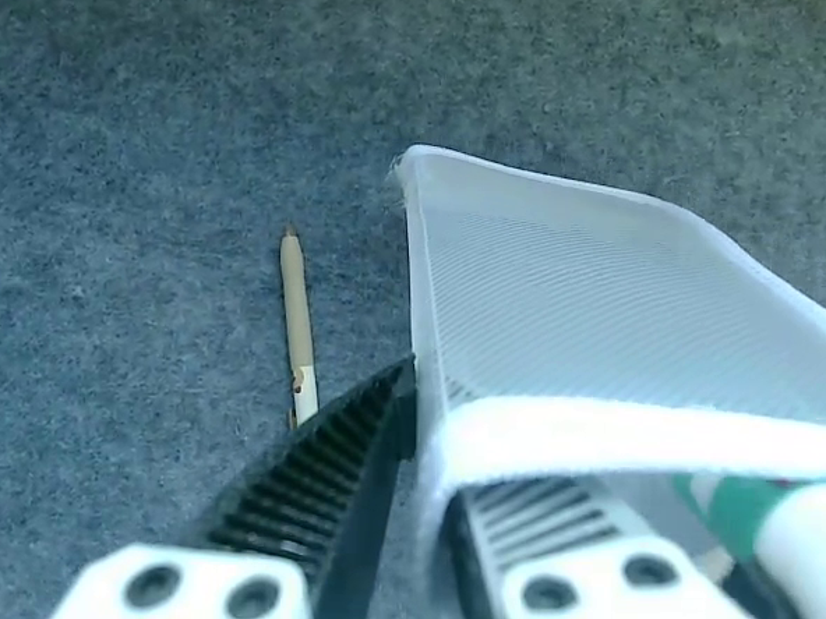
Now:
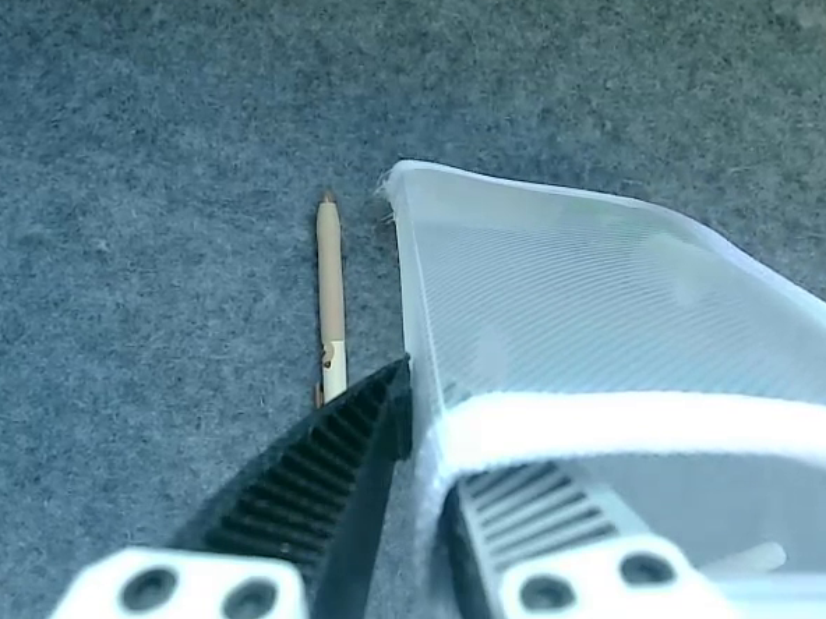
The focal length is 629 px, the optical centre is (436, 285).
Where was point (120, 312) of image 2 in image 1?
[98, 354]
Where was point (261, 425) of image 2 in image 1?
[238, 453]
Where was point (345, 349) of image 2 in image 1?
[314, 373]
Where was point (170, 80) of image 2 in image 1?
[136, 132]
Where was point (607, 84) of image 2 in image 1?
[545, 109]
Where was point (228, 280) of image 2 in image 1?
[199, 316]
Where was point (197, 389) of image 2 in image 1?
[174, 423]
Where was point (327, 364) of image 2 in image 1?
[297, 389]
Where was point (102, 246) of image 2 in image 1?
[78, 292]
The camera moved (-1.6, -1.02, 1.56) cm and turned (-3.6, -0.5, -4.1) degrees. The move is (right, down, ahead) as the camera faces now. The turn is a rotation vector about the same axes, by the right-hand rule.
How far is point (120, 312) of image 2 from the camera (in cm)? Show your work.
Match in image 1: (98, 354)
Lens distortion: small
Corrected for the turn = (98, 354) rotated by (3.6, 0.5, 4.1) degrees = (104, 290)
Parallax in y = 290 - 312 = -22 px
Pixels from centre = 290 - 285 = 5 px
Depth = (focal length * move down - pixels from centre * move ahead) / parallax = (629 * (-1.02) - 5 * 1.56) / (-22) = (-641.58 - 7.8) / (-22) = -649.38 / (-22) = 29.5 cm
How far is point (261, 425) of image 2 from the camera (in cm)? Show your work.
Match in image 1: (238, 453)
Lens distortion: small
Corrected for the turn = (238, 453) rotated by (3.6, 0.5, 4.1) degrees = (237, 397)
Parallax in y = 397 - 425 = -28 px
Pixels from centre = 397 - 285 = 112 px
Depth = (focal length * move down - pixels from centre * move ahead) / parallax = (629 * (-1.02) - 112 * 1.56) / (-28) = (-641.58 - 174.72) / (-28) = -816.3 / (-28) = 29.2 cm
